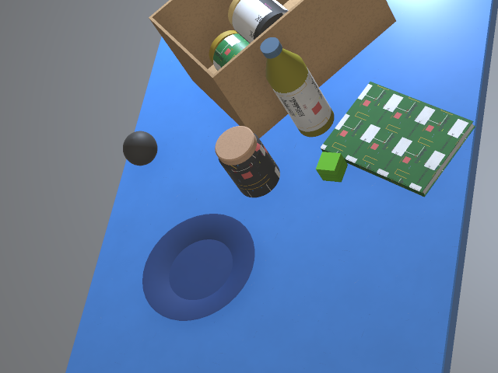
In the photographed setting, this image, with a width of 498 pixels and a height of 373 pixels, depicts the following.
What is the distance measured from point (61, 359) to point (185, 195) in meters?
1.08

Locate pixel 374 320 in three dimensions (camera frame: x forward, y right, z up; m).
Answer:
(1.954, 0.176, -0.188)

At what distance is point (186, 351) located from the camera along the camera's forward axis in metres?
2.05

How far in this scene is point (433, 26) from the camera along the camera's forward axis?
2213mm

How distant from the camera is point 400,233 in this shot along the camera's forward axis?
6.623ft

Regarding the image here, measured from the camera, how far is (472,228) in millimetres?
2941

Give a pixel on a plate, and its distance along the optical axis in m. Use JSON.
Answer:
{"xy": [198, 266], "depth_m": 2.127}

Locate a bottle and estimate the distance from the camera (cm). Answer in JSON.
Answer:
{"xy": [296, 89], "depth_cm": 209.4}

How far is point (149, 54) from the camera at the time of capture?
3632 mm

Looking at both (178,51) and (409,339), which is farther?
(178,51)

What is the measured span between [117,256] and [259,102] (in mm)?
332

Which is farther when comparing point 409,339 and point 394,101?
point 394,101

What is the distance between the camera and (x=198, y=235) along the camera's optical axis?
2157 mm

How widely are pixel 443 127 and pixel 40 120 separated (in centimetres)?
178.7

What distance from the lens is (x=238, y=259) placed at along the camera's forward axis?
2.10 metres

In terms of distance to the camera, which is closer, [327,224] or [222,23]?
[327,224]

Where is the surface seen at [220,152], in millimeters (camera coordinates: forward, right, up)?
(2099, -43, 51)

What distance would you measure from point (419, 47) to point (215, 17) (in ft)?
1.13

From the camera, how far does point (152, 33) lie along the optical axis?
3.67 meters
